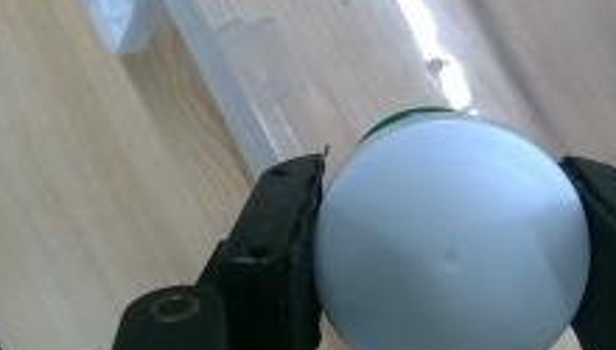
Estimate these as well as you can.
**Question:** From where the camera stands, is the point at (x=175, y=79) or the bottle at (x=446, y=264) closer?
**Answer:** the bottle at (x=446, y=264)

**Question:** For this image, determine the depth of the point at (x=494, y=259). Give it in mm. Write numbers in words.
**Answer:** eighty-three millimetres

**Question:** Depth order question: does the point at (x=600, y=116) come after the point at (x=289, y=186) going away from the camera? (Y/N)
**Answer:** Y

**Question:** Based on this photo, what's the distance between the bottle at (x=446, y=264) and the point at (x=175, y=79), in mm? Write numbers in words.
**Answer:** two hundred twelve millimetres

